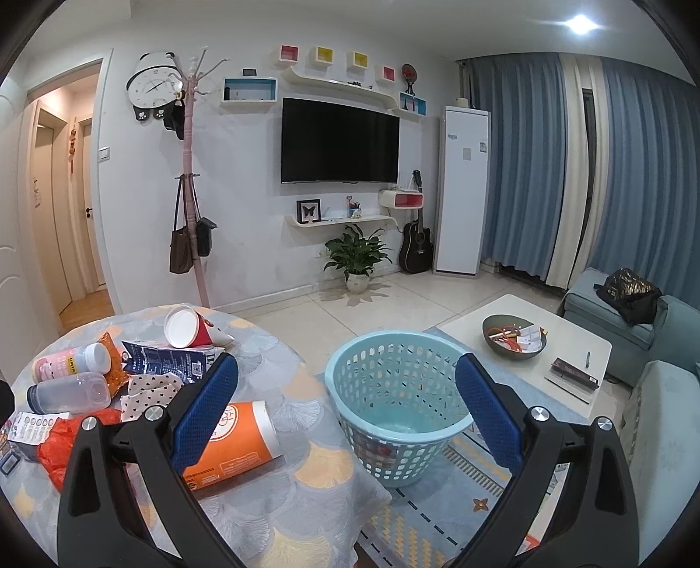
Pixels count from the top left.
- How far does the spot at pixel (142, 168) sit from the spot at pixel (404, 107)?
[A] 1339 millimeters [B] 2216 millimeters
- B
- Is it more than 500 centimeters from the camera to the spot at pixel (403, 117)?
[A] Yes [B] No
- B
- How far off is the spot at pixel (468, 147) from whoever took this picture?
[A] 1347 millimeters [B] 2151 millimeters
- B
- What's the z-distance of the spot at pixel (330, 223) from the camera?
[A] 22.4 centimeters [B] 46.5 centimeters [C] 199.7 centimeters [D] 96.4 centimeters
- C
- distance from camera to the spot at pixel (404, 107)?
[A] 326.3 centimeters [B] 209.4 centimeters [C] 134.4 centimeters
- B
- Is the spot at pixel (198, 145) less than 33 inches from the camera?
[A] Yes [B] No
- B
